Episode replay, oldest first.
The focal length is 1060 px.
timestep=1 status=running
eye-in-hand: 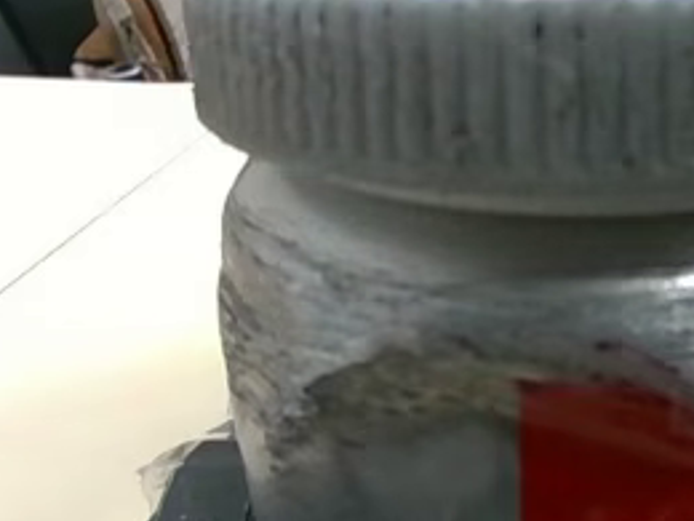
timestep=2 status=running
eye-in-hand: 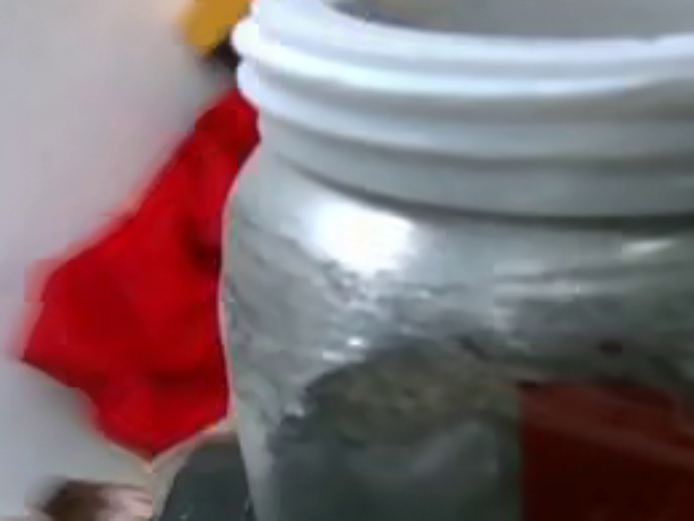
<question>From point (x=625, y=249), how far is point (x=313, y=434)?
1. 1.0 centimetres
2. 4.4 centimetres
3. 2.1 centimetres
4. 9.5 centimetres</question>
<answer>3</answer>
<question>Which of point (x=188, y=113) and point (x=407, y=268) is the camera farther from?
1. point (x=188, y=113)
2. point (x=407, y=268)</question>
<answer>1</answer>
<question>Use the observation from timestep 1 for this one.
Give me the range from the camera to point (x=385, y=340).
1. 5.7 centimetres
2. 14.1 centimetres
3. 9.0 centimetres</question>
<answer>1</answer>
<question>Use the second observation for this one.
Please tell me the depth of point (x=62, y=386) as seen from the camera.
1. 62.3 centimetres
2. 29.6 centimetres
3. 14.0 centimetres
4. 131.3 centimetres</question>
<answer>1</answer>
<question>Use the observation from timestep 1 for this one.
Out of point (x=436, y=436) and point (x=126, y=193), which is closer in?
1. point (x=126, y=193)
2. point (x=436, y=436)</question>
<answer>2</answer>
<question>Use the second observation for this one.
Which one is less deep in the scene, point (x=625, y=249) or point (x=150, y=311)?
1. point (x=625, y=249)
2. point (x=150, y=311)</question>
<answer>1</answer>
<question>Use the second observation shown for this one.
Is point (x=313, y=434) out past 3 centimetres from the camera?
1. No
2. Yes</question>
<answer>2</answer>
